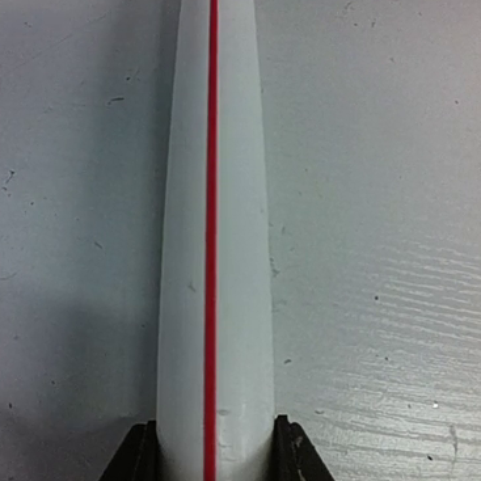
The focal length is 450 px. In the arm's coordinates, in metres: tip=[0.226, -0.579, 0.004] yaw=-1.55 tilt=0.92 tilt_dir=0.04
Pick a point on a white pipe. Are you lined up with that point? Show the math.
White pipe: at (241, 412)
Where the gripper would land if lowered vertically: (222, 439)
Gap right in the image ≈ 0.004 m
Gap up in the image ≈ 0.007 m
Image right, in the arm's axes = (cos(yaw), sin(yaw)) = (cos(-1.55), sin(-1.55)) = (0.021, -1.000)
Image up, in the arm's axes = (-sin(yaw), cos(yaw)) = (1.000, 0.021)
Move = gap right * image right + gap up * image up = 0.004 * (0.021, -1.000) + 0.007 * (1.000, 0.021) = (0.007, -0.004) m
Target = tip + move = (0.226, -0.579) + (0.007, -0.004) = (0.233, -0.583) m
Length of the move = sqrt(0.007^2 + (-0.004)^2) = 0.008 m
Lined up (within 0.02 m)? 0.008 < 0.02, so yes
